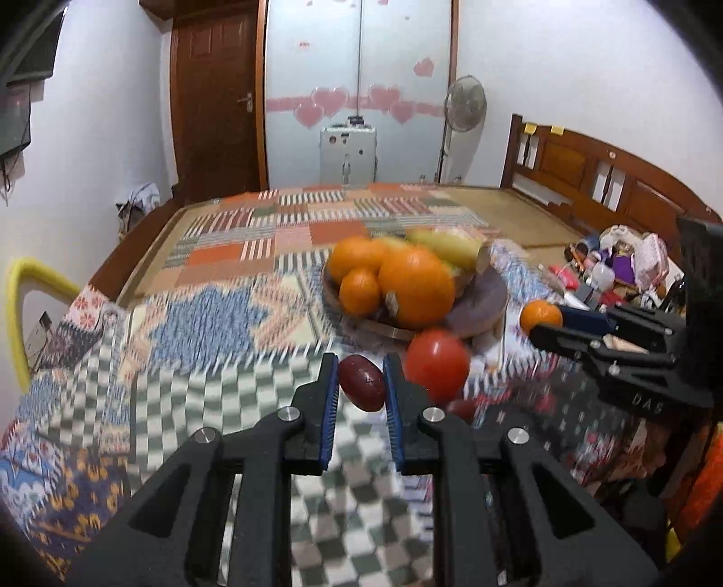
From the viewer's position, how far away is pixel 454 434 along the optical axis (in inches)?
2.69

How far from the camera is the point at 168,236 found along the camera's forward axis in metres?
0.85

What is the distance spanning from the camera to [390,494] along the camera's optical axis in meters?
0.13

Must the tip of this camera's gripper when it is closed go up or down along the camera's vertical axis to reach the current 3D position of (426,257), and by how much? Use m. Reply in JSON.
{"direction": "up", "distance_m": 0.061}

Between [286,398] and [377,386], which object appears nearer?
[377,386]

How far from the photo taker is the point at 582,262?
0.76 metres

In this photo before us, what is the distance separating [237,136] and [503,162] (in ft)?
7.40

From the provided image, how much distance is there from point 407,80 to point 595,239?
70.34 inches

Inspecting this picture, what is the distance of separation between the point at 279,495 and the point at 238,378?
17.1 cm

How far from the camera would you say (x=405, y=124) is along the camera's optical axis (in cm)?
192.3

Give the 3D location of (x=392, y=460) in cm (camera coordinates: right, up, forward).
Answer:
(1.8, -10.6, 15.0)

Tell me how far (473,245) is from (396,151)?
6.915 ft

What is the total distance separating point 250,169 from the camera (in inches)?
91.34

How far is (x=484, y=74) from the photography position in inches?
55.80

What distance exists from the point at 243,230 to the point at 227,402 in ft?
2.63

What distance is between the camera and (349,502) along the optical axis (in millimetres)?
127

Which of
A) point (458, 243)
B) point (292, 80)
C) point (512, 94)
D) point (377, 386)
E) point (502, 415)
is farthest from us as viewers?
point (292, 80)

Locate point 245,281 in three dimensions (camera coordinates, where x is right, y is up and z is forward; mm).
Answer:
(-140, 11, 312)

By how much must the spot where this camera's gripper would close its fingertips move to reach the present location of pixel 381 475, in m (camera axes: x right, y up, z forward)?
(0.012, -0.077, 0.012)

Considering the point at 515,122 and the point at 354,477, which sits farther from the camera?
the point at 515,122

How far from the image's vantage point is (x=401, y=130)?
6.387 ft

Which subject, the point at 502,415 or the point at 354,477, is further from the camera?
the point at 502,415

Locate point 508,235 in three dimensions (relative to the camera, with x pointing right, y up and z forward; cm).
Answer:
(54.8, 21.2, 93.0)

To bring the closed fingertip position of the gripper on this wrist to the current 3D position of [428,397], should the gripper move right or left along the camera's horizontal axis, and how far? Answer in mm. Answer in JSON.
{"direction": "right", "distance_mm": 23}

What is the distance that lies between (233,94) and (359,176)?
5.081 ft

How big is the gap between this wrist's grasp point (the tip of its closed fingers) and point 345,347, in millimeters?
105

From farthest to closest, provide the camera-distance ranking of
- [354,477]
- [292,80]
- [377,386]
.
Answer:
[292,80] → [354,477] → [377,386]
